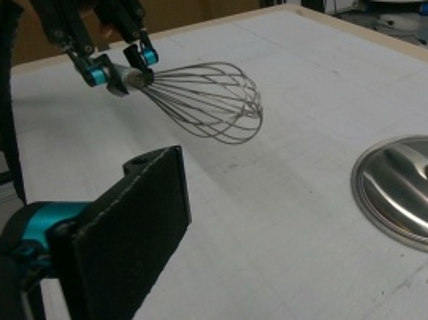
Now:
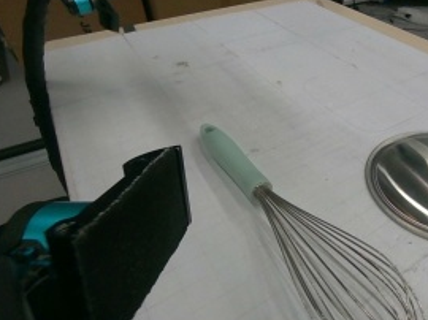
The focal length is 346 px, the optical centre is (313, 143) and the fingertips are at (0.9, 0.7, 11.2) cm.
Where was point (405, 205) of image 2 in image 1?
[394, 214]
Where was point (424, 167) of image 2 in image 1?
[412, 172]
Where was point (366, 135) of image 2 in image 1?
[351, 142]
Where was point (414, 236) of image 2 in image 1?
[406, 248]
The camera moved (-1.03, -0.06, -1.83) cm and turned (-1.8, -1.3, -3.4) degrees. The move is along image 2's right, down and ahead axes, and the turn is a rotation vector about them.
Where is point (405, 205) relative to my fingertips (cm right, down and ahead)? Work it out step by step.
In image 1: (394, 214)
Lens distortion: small
Corrected for the turn = (394, 214) rotated by (1.8, 1.3, 3.4) degrees = (398, 208)
Disparity in x = 398 - 405 = -7 px, too small to triangulate
Depth by eye ≈ 29.0 cm
Right of the camera = (x - centre x) * depth / focal length = (405 - 313) * 29.0 / 346 = 7.7 cm
Down from the camera = (y - centre y) * depth / focal length = (205 - 143) * 29.0 / 346 = 5.2 cm
From the fingertips = (right, down, depth) - fingertips = (7.7, 5.2, 29.0) - (0.9, 0.7, 11.2) = (6.8, 4.5, 17.8) cm
Is that point where the fingertips would close? no
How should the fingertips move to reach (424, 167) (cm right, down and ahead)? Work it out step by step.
In image 1: (412, 172)
Lens distortion: small
Corrected for the turn = (412, 172) rotated by (1.8, 1.3, 3.4) degrees = (419, 167)
Disparity in x = 419 - 424 = -5 px, too small to triangulate
Depth by eye ≈ 32.3 cm
Right of the camera = (x - centre x) * depth / focal length = (424 - 313) * 32.3 / 346 = 10.4 cm
Down from the camera = (y - centre y) * depth / focal length = (167 - 143) * 32.3 / 346 = 2.2 cm
From the fingertips = (right, down, depth) - fingertips = (10.4, 2.2, 32.3) - (0.9, 0.7, 11.2) = (9.5, 1.5, 21.1) cm
Is that point where the fingertips would close? no
